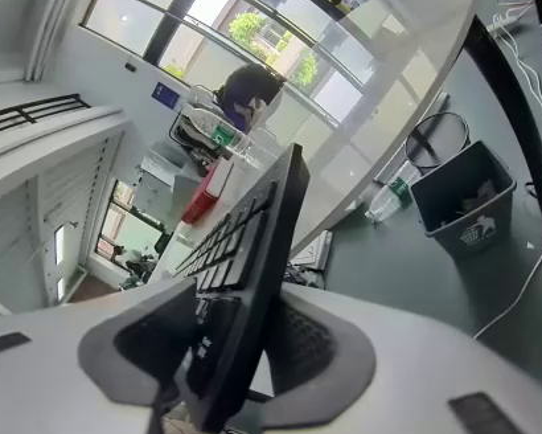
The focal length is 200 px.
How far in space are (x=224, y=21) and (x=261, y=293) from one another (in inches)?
151.86

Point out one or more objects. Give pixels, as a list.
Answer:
- dark bin [467, 197]

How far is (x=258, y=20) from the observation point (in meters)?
2.28

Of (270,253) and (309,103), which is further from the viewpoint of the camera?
(309,103)

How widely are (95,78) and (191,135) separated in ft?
7.37

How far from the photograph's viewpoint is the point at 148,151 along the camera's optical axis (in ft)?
9.21

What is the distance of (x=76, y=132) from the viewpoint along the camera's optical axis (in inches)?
67.68

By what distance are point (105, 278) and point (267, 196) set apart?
22.277ft

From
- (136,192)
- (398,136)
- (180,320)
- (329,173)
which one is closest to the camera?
(180,320)

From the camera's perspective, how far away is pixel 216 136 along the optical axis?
0.49 metres

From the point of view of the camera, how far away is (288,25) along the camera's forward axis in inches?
91.49

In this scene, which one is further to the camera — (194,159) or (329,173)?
(194,159)

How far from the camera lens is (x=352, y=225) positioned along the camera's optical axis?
3.241ft

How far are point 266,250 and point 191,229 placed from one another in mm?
649

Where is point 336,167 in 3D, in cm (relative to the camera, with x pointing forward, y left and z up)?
(17.5, -5.9, 4.3)

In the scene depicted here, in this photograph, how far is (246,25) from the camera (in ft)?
7.61

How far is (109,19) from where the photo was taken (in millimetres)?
1686

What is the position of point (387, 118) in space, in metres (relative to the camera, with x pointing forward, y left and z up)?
(0.144, -0.099, 0.075)
